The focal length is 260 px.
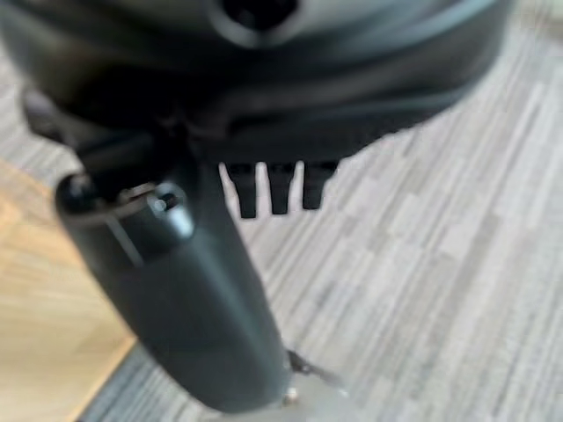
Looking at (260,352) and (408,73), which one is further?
(260,352)

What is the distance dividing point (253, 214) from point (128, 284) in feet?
0.28

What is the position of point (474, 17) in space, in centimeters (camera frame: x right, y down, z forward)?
(3.2, -3.3, 4.3)

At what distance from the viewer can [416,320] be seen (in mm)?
590

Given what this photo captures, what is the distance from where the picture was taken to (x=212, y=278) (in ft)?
0.18

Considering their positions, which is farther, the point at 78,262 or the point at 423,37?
the point at 78,262

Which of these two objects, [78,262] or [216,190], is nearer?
[216,190]

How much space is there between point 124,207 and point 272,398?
6.8 cm

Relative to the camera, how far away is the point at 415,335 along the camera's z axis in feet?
1.90

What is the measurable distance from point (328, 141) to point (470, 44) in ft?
0.10

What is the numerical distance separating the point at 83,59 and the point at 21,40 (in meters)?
0.01

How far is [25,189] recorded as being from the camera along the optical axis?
0.39 meters

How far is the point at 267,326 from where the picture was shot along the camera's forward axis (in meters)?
0.07

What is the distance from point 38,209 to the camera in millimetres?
300

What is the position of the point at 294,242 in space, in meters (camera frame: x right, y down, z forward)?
(0.034, 0.057, 0.682)

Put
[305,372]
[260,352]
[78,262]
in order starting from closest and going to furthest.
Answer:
[260,352], [78,262], [305,372]

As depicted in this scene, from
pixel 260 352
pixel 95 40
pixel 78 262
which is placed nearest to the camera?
pixel 95 40

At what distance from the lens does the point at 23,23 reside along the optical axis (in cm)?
4.2

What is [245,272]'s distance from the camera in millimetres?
65

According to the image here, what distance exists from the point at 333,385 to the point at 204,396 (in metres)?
0.58

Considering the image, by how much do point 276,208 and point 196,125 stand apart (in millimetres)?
82

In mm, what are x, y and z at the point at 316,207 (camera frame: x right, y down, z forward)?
(18, -6, 134)

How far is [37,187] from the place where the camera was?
0.45 meters
